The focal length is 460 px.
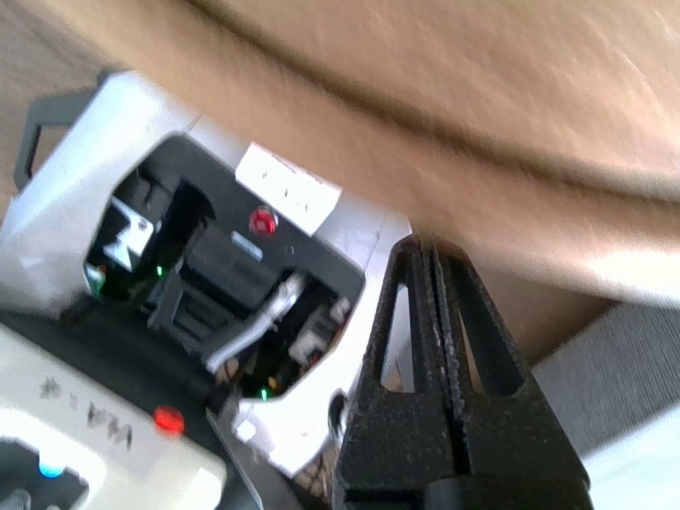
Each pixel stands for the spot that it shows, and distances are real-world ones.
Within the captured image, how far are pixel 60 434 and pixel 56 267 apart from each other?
1.444ft

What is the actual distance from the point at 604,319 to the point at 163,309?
0.609 metres

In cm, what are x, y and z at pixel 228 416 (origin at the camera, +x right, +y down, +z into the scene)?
(-9.4, 13.6, 39.3)

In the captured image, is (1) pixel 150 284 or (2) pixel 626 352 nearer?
(2) pixel 626 352

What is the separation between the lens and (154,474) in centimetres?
27.1

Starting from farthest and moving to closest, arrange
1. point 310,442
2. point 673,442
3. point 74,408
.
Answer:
point 310,442, point 673,442, point 74,408

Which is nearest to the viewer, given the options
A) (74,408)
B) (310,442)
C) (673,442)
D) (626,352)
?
(74,408)

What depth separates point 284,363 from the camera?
711 millimetres

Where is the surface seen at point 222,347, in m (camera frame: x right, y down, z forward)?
(-0.162, 0.128, 0.645)

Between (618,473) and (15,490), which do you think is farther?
(618,473)

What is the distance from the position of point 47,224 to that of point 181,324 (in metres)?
0.206

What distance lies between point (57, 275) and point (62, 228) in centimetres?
8.2

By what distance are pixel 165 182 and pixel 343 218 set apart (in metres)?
0.233

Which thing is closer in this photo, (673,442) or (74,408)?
(74,408)

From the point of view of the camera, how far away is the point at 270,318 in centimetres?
64.0

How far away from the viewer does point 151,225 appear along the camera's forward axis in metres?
0.613

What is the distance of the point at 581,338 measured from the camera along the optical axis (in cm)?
61.1

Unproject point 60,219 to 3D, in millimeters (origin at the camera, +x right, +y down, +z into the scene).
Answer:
(-340, -44, 587)

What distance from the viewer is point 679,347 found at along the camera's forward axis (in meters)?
0.454

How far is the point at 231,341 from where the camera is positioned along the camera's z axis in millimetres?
644

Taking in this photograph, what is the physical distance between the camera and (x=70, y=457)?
0.260m

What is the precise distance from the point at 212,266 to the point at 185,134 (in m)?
0.186

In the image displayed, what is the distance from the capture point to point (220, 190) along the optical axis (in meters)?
0.529
